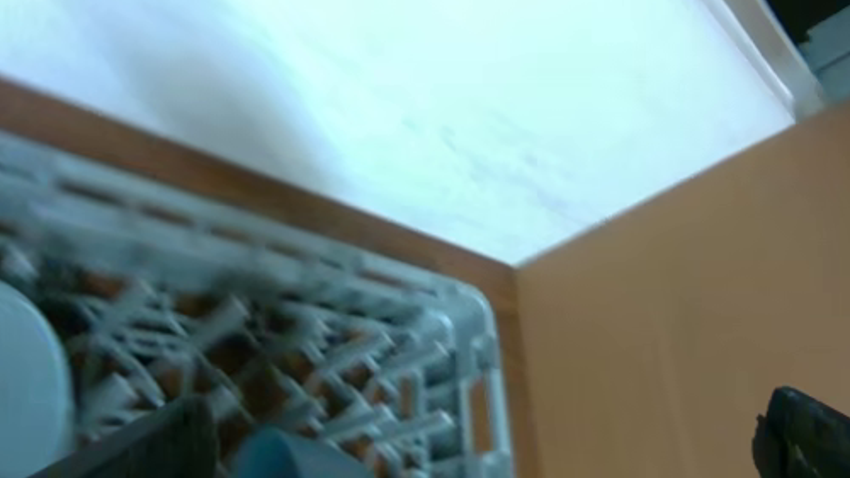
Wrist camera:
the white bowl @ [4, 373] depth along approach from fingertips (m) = 0.11
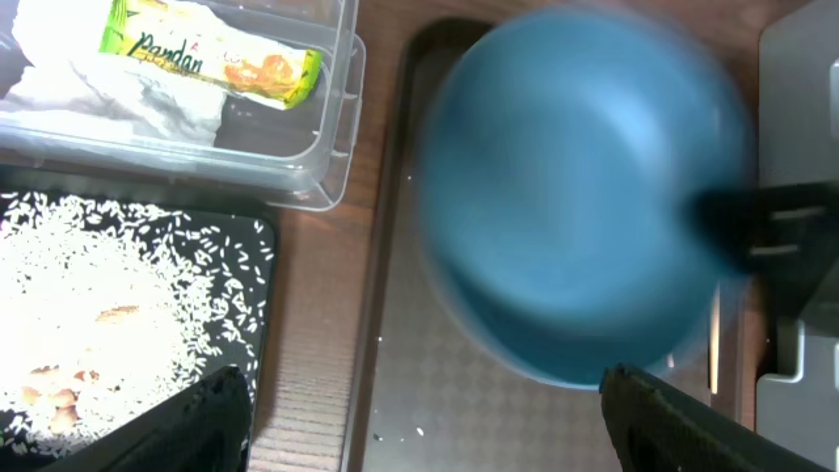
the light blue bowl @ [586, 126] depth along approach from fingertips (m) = 0.24
